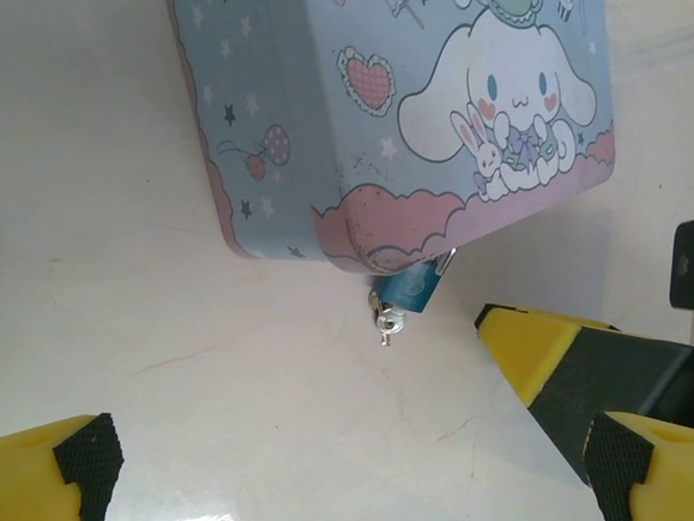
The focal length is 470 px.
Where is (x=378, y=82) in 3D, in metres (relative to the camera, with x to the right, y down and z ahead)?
(0.008, -0.045, 0.120)

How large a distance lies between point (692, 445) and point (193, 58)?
163 mm

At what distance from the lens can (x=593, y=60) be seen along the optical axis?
20.4 cm

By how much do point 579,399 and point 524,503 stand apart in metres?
0.20

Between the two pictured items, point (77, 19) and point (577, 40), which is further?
point (577, 40)

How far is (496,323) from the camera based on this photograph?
0.652 feet

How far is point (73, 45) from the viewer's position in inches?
5.54

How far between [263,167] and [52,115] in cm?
6.5

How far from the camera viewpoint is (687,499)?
0.222ft

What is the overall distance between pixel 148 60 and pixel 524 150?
133 millimetres

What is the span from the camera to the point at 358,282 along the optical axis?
218 mm

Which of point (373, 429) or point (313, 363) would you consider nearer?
point (313, 363)

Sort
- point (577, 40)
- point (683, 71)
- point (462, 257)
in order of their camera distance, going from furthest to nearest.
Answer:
point (683, 71), point (462, 257), point (577, 40)

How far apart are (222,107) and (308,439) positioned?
5.42 inches

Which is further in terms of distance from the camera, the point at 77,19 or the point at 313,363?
the point at 313,363

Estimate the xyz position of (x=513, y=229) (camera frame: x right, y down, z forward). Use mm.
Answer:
(108, -20, 306)

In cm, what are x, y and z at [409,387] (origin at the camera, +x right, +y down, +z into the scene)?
(3.2, 6.5, 24.2)

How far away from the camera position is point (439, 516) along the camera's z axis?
0.857 feet

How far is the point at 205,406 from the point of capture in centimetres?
17.0

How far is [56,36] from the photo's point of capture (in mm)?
138

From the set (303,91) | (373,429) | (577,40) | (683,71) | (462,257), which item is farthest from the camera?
(683,71)

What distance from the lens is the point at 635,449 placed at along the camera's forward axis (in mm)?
79

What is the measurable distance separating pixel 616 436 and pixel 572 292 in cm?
30.5
